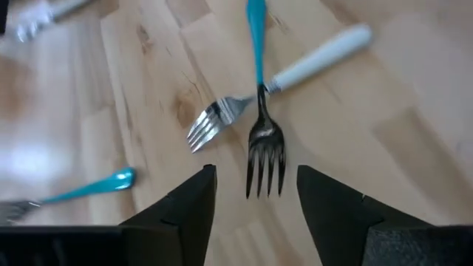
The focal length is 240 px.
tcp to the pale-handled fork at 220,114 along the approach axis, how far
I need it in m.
0.080m
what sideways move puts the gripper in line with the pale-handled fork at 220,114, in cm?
2.4cm to the left
